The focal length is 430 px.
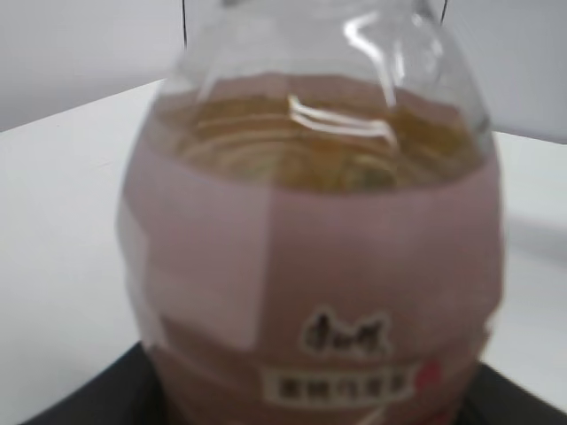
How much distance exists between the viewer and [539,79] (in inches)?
19.94

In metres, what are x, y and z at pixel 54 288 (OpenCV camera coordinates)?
(-0.146, 0.057, 0.279)

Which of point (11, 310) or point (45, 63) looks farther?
point (45, 63)

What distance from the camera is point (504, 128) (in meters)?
0.553

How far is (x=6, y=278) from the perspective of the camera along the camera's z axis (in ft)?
0.932

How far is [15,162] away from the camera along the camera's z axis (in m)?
0.419

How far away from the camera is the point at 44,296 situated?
273 millimetres

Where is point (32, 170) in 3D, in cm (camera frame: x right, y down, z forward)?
(-23.3, -2.6, 40.8)

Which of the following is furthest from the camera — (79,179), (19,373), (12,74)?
(12,74)

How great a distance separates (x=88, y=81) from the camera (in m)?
0.627

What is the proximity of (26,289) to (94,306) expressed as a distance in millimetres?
48

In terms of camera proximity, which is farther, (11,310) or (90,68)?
(90,68)

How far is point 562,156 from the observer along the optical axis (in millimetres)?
490

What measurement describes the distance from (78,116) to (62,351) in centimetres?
35.9

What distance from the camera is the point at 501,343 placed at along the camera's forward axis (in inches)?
9.98

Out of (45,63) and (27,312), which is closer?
(27,312)

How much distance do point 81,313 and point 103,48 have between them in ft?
1.585

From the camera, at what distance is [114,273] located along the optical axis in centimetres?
29.5

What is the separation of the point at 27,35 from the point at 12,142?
0.553 ft

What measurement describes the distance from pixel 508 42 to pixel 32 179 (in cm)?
52.4

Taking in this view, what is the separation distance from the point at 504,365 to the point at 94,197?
0.325 metres

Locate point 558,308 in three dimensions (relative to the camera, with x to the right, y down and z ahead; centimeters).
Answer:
(17.6, 7.1, 28.1)

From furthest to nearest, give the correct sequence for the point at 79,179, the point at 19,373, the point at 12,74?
the point at 12,74, the point at 79,179, the point at 19,373
